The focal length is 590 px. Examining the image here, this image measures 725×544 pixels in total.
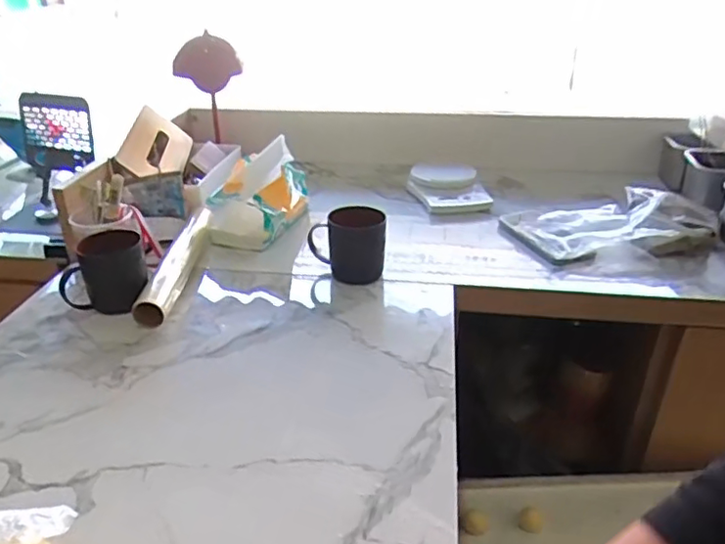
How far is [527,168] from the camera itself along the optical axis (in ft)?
4.003

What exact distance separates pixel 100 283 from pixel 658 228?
30.91 inches

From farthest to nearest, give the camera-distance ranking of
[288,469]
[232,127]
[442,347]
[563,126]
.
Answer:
[232,127] > [563,126] > [442,347] > [288,469]

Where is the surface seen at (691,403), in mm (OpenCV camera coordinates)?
(468, 188, 864)

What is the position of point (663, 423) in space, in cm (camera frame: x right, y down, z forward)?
(44.1, 22.2, 88.8)

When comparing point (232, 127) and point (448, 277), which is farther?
point (232, 127)

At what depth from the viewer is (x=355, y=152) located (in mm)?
1330

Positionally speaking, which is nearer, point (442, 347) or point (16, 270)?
point (442, 347)

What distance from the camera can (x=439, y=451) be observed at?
0.576 metres

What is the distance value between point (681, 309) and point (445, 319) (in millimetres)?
318

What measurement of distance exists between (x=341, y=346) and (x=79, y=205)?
0.454 meters

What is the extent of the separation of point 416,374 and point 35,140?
853mm

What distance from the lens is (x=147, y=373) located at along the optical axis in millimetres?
683

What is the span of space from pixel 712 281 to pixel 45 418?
0.892 m

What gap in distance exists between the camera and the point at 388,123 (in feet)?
3.899

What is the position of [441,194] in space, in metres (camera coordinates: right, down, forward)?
(0.140, -0.138, 1.060)

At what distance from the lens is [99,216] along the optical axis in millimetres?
875

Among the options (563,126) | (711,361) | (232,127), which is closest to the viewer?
(711,361)

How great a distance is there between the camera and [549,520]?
0.849 metres

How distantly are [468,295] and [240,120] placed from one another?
2.367 feet

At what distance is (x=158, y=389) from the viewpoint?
66.4 cm

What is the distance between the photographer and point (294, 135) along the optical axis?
52.37 inches

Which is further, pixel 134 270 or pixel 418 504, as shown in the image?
pixel 134 270
